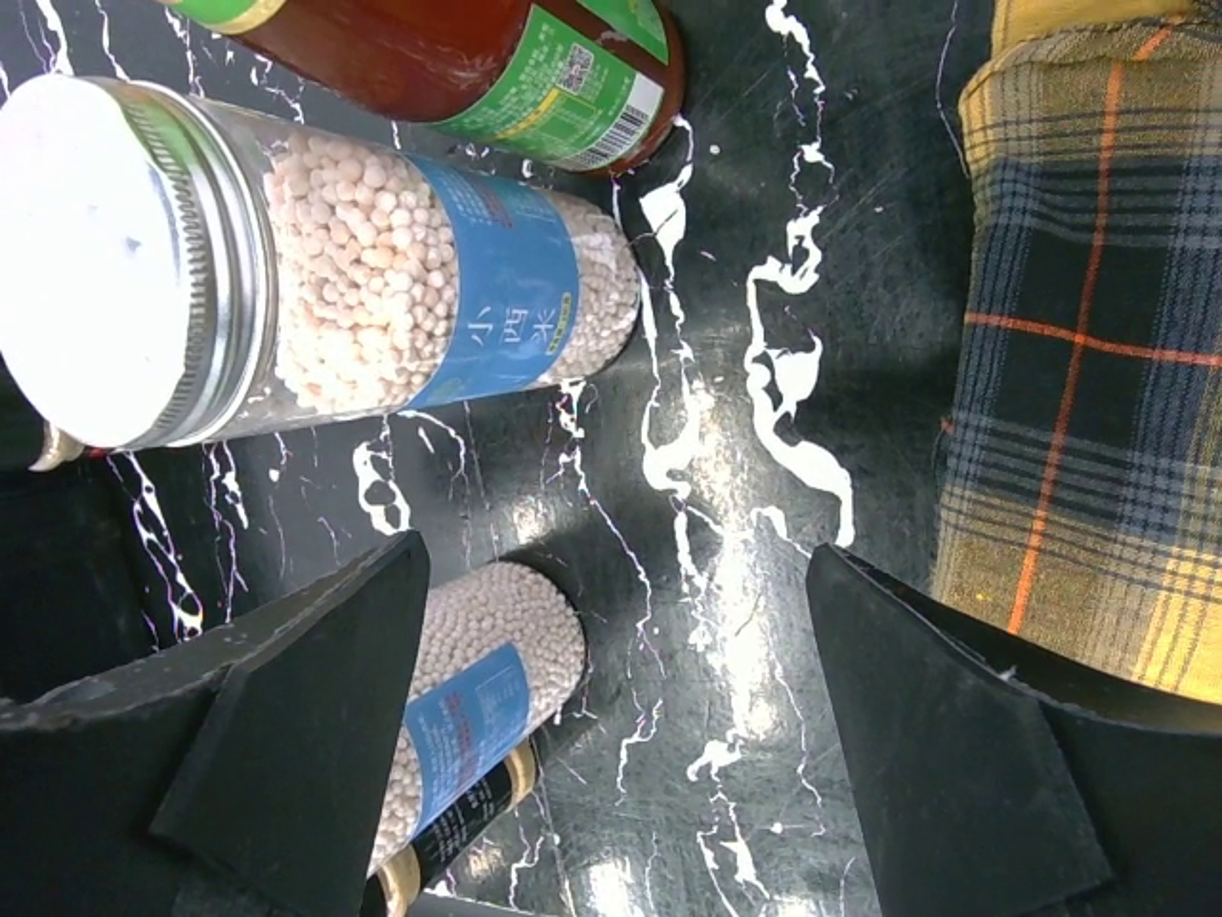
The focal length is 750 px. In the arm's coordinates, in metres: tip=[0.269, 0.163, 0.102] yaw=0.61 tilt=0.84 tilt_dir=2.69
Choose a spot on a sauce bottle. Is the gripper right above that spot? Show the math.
Sauce bottle: at (569, 85)
Spot straight below the gripper: (756, 488)
Error right in the image ≈ -0.024 m
Error up in the image ≈ 0.101 m
Image right, in the arm's axes = (cos(yaw), sin(yaw)) = (cos(0.61), sin(0.61)) = (0.820, 0.573)
Image up, in the arm's axes = (-sin(yaw), cos(yaw)) = (-0.573, 0.820)
Move = error right · image right + error up · image up = -0.024 · (0.820, 0.573) + 0.101 · (-0.573, 0.820) = (-0.078, 0.069) m
Goal = tip + move = (0.269, 0.163) + (-0.078, 0.069) = (0.191, 0.232) m
Distance to move = √((-0.078)² + 0.069²) = 0.104 m
Lined up (within 0.02 m)? 0.104 ≥ 0.02, so no
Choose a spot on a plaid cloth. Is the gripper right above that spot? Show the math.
Plaid cloth: at (1079, 524)
Spot straight below the gripper: (756, 488)
Error right in the image ≈ 0.082 m
Error up in the image ≈ 0.005 m, after correcting for the viewing angle (in raw pixels, the point is below the landing spot)
Image right, in the arm's axes = (cos(yaw), sin(yaw)) = (cos(0.61), sin(0.61)) = (0.820, 0.573)
Image up, in the arm's axes = (-sin(yaw), cos(yaw)) = (-0.573, 0.820)
Move = error right · image right + error up · image up = 0.082 · (0.820, 0.573) + 0.005 · (-0.573, 0.820) = (0.064, 0.051) m
Goal = tip + move = (0.269, 0.163) + (0.064, 0.051) = (0.333, 0.214) m
Distance to move = √(0.064² + 0.051²) = 0.082 m
Lined up (within 0.02 m)? 0.082 ≥ 0.02, so no
